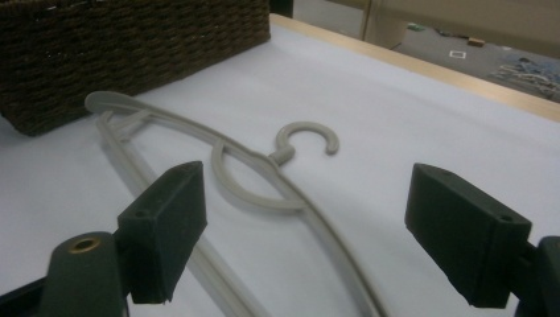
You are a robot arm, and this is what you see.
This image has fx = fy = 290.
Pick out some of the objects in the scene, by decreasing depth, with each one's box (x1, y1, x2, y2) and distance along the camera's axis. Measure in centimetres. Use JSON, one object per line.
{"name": "gray plastic hanger", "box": [86, 91, 388, 317], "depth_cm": 33.5}
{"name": "brown wicker basket", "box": [0, 0, 269, 135], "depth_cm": 29.0}

